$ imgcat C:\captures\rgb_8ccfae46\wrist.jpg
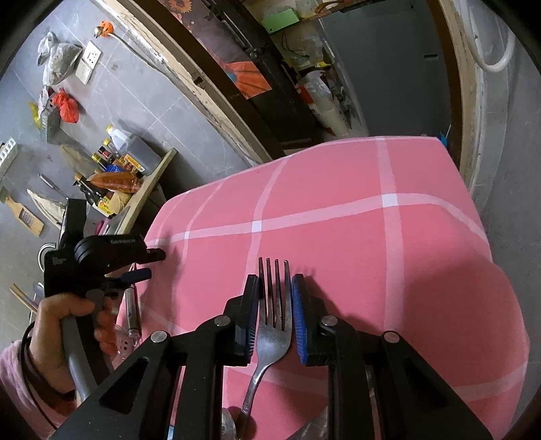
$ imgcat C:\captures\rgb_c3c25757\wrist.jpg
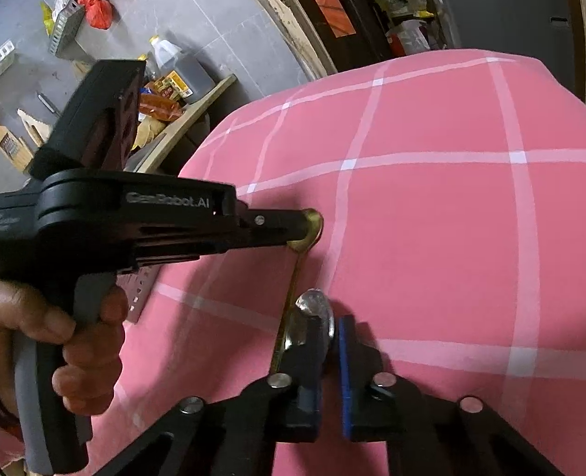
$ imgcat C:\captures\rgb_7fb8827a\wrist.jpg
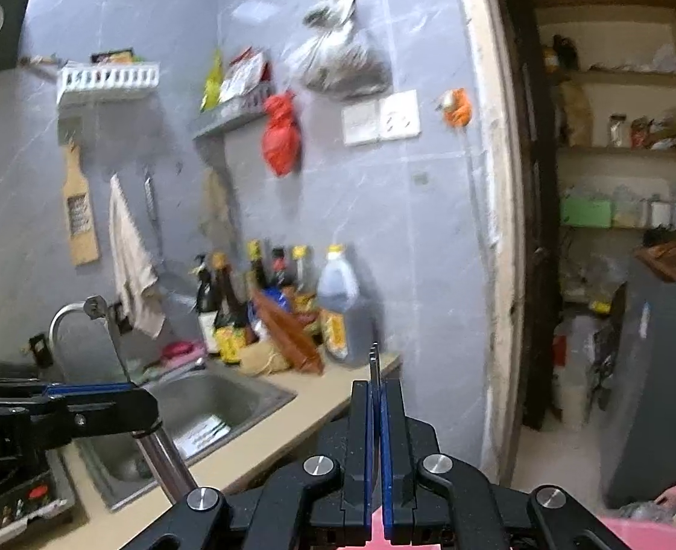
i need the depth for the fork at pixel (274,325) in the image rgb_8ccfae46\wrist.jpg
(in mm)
113
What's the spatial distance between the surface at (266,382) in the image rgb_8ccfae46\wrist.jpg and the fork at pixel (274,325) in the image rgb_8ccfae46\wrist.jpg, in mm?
37
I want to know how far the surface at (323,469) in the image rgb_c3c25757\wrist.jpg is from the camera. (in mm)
84
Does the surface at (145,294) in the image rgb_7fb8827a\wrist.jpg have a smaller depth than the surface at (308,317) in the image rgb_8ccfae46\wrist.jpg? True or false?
false
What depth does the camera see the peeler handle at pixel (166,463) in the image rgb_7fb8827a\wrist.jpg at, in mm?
162
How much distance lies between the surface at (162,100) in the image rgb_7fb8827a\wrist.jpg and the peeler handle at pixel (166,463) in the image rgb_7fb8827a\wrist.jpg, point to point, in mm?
976
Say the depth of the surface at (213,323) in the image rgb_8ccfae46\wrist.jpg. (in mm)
74
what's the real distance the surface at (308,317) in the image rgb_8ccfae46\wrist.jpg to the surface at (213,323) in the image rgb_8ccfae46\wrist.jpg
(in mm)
39
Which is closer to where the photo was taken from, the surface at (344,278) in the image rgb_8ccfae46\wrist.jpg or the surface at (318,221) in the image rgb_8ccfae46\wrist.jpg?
surface at (344,278) in the image rgb_8ccfae46\wrist.jpg
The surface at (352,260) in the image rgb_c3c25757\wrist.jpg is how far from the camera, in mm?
140
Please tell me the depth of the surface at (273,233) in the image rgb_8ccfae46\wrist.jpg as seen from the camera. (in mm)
150
